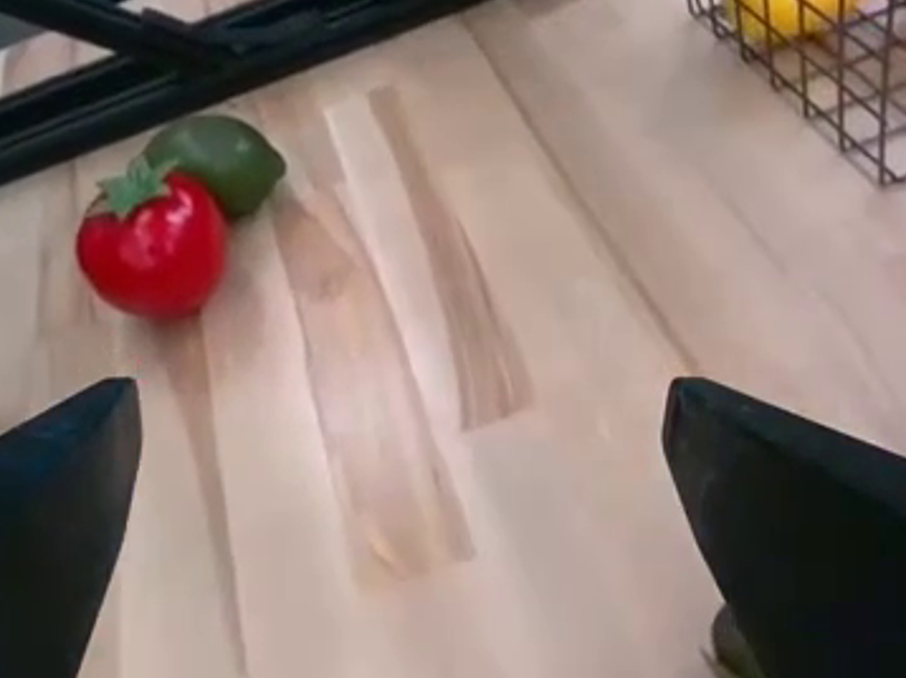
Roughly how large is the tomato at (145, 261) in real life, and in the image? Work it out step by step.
Physical size: about 6.6 cm
Endpoints: (122, 309), (187, 178)
Size in pixels = sqrt((187 - 122)^2 + (309 - 178)^2) = 146 px
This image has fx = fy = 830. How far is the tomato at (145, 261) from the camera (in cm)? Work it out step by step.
Depth = focal length * physical size / size in pixels = 830 * 6.6 / 146 = 37.5 cm
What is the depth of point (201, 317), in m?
0.398
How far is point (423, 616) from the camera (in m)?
0.275
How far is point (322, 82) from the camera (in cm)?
50.1
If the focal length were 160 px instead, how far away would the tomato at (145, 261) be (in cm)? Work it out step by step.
Depth = focal length * physical size / size in pixels = 160 * 6.6 / 146 = 7.2 cm
